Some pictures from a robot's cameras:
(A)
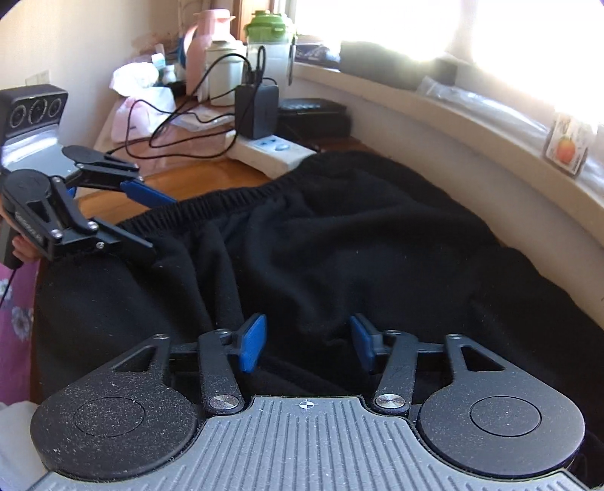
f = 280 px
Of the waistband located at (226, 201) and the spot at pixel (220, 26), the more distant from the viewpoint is the spot at pixel (220, 26).
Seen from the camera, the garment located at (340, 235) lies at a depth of 19.8 cm.
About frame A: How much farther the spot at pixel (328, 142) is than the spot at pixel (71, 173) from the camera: 25.3 cm.
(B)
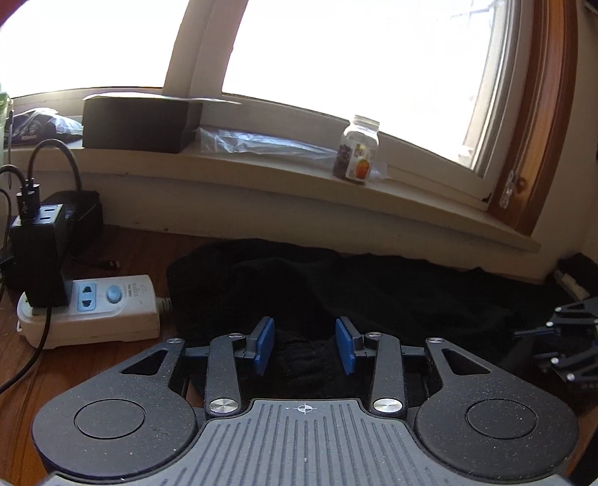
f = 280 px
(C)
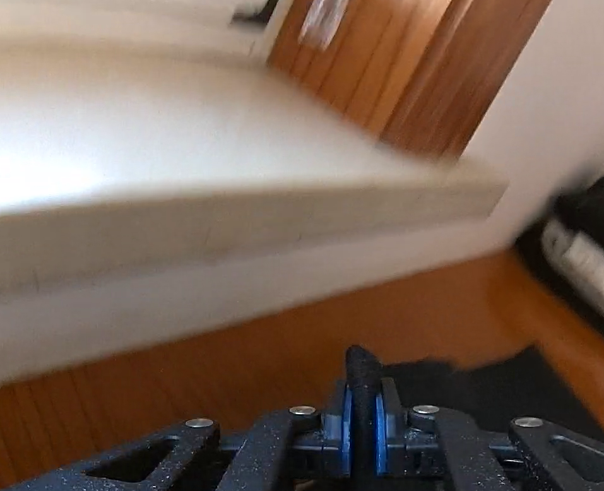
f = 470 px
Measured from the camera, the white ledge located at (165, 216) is 12.1 cm away.
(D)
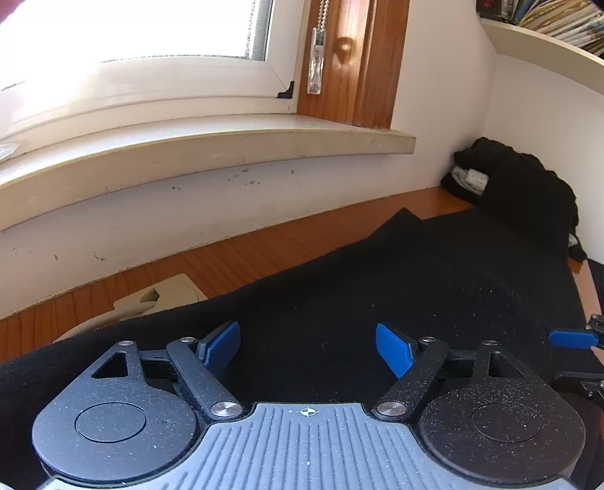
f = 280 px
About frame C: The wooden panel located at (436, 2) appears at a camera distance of 19.0 cm.
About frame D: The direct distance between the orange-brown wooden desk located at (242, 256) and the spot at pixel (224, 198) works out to 5.7 cm.
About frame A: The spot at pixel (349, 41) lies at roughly 32.4 cm from the camera.
